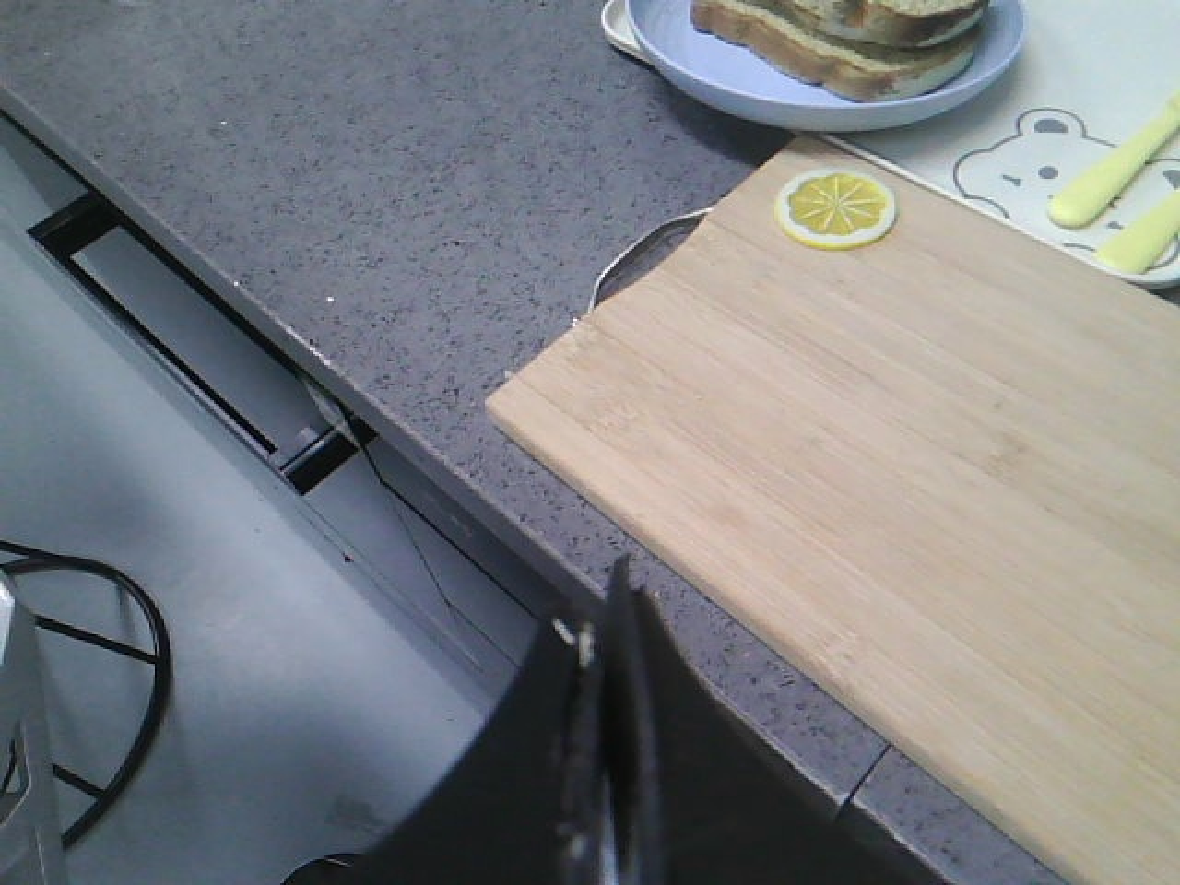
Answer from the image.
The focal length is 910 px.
The width across the lemon seen at (830, 207) works out to 2 in.
Looking through the camera, the lemon seen at (830, 207) is about 18 in away.
The camera is separated from the bread seen at (861, 72) by 19 in.
